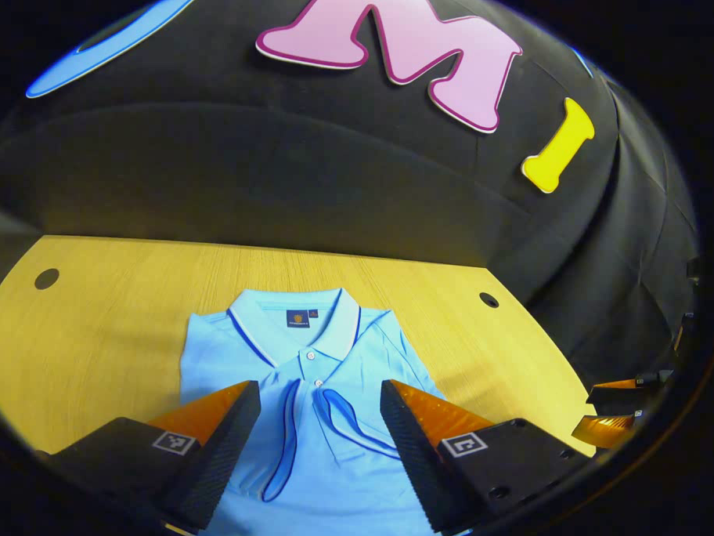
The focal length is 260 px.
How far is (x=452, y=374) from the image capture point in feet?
0.913

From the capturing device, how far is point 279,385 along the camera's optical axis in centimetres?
20.8

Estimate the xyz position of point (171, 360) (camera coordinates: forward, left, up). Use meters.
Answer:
(0.178, 0.177, -0.104)

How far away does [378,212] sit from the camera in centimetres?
37.9

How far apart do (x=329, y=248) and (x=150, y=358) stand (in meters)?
0.325

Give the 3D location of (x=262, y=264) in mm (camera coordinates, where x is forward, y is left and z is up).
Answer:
(348, 138, 6)

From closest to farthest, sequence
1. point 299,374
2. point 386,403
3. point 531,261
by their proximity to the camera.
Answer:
point 386,403, point 299,374, point 531,261

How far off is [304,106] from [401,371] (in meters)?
0.358

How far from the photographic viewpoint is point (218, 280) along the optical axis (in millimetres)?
291

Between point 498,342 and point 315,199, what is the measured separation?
38.4 cm

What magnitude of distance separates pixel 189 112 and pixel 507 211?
581 mm

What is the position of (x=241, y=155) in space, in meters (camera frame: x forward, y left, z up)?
(0.240, 0.128, 0.150)

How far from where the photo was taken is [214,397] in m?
0.098

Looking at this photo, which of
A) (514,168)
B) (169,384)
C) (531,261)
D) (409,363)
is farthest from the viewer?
(531,261)

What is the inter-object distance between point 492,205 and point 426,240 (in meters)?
0.165

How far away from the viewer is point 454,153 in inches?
12.74

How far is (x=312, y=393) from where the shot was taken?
20.9 cm

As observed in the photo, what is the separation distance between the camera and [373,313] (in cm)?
34.1

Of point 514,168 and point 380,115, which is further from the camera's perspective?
point 514,168

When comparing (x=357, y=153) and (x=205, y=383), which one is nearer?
(x=205, y=383)

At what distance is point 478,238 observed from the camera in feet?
1.647

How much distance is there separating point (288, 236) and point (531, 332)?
1.701 feet
